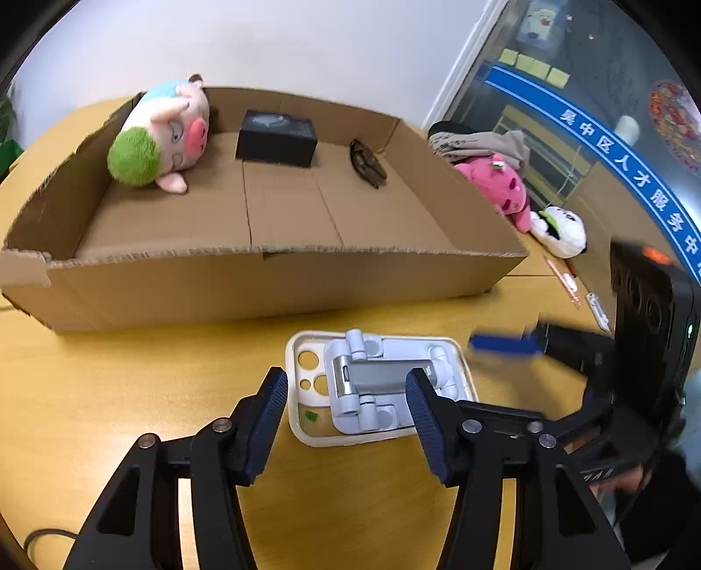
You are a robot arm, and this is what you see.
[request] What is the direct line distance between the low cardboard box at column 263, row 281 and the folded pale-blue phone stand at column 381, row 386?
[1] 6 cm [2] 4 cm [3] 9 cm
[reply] 3
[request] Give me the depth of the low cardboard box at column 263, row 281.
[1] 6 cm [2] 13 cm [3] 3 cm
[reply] 2
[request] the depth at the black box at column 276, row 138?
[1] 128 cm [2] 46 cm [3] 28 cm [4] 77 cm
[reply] 3
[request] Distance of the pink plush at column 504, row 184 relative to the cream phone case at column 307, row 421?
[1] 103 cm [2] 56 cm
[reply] 2
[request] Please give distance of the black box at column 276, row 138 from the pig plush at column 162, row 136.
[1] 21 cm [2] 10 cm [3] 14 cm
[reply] 3
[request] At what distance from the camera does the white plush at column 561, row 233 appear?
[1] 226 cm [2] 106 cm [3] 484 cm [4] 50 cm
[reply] 4
